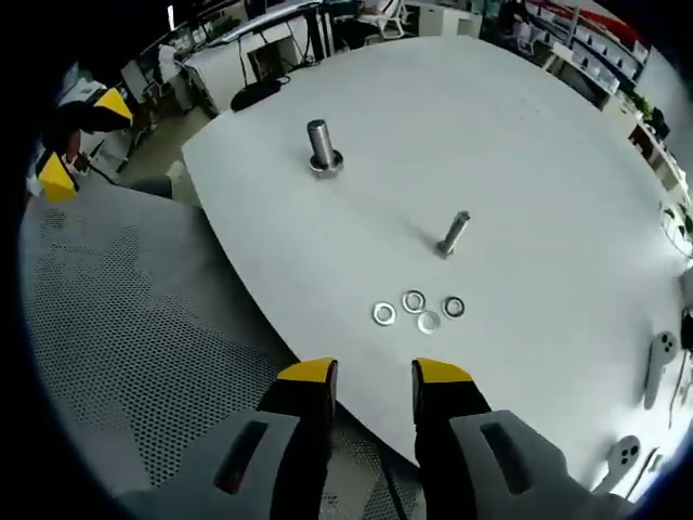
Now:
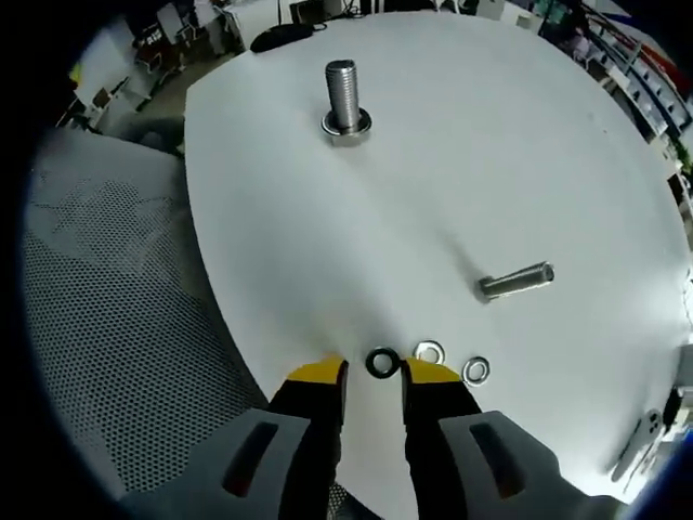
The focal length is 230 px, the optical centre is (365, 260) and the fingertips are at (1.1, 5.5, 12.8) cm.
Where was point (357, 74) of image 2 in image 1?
[328, 128]
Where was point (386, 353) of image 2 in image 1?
[384, 305]
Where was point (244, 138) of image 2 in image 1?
[248, 184]
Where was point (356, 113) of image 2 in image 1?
[332, 154]
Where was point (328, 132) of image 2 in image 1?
[314, 170]
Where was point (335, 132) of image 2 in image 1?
[318, 169]
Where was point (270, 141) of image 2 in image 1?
[270, 183]
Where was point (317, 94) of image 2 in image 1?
[298, 143]
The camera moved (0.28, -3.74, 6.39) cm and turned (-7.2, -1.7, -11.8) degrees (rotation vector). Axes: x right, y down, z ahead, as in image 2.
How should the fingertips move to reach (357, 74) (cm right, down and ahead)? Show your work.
In image 1: (328, 128)
Lens distortion: too large to triangulate
Estimated depth: about 18.9 cm
Right of the camera: about -0.8 cm
Down from the camera: about -20.4 cm
From the fingertips = (right, down, depth) - fingertips = (-0.8, -20.4, 18.9) - (1.1, 5.5, 12.8) = (-1.9, -25.9, 6.1) cm
If I closed now, would that point be between the fingertips? no
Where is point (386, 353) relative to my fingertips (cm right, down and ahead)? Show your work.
In image 1: (384, 305)
Lens distortion: small
With the camera's turn undone = (384, 305) rotated by (7.2, 1.7, 11.8) degrees = (384, 279)
Disparity in y = 279 - 353 = -74 px
Pixels from centre = 279 - 260 = 19 px
Depth = (focal length * move down - pixels from centre * move ahead) / disparity = (230 * (-3.74) - 19 * 6.39) / (-74) = (-860.2 - 121.41) / (-74) = -981.61 / (-74) = 13.3 cm
Right of the camera: about 1.3 cm
Down from the camera: about 5.7 cm
From the fingertips = (right, down, depth) - fingertips = (1.3, 5.7, 13.3) - (1.1, 5.5, 12.8) = (0.2, 0.2, 0.5) cm
If I closed now, would that point be between the fingertips? maybe
